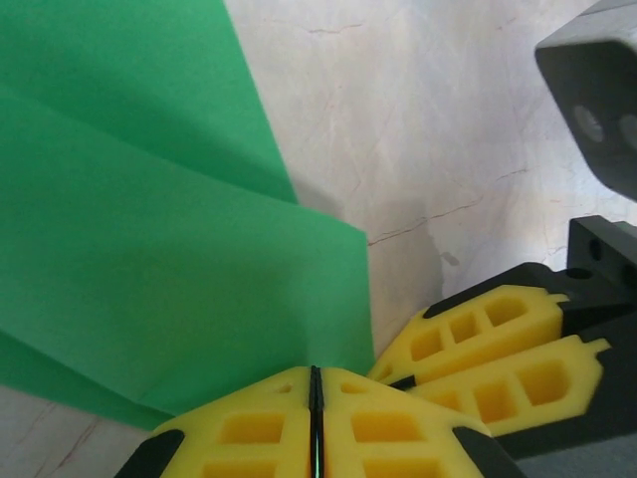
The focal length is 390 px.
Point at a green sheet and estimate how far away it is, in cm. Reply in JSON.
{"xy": [177, 286], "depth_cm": 7.4}
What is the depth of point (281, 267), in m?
0.09
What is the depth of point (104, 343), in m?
0.07
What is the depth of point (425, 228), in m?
0.12
